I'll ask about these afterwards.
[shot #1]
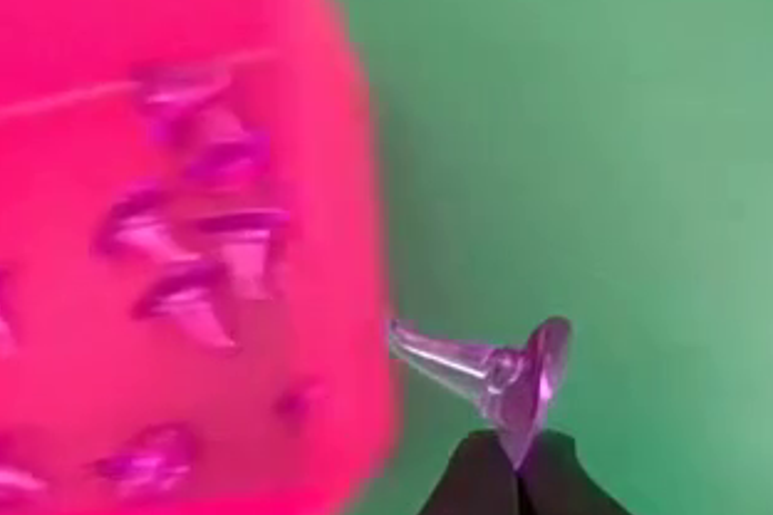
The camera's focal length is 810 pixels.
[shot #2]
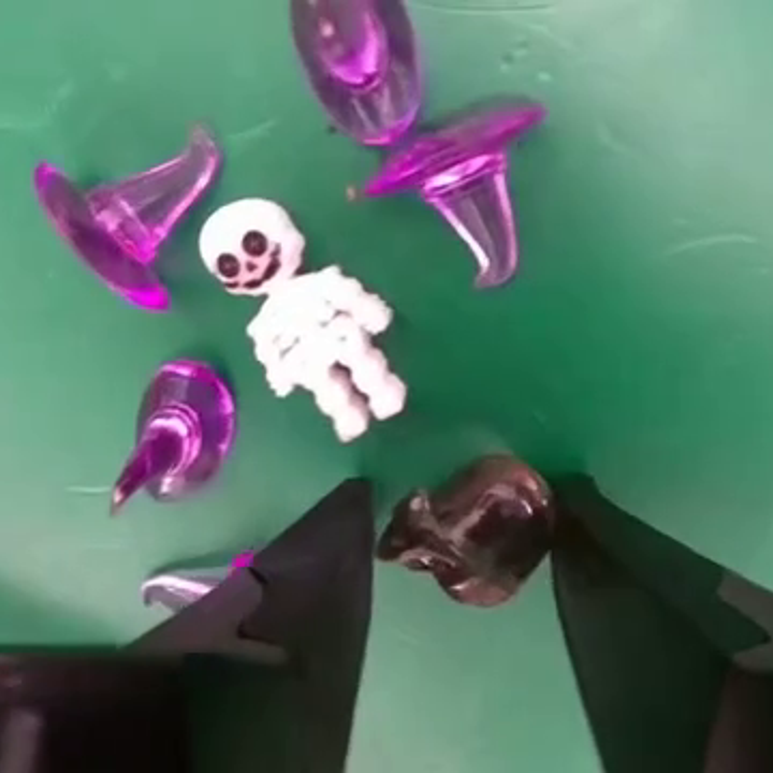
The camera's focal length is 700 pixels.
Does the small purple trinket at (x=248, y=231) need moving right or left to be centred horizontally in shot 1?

right

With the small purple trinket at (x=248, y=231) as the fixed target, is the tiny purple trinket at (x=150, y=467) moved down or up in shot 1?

up

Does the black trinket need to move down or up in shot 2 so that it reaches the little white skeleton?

up

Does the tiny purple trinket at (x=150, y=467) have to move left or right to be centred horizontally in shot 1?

right

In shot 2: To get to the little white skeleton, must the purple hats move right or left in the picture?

left

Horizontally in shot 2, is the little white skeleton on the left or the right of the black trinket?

left

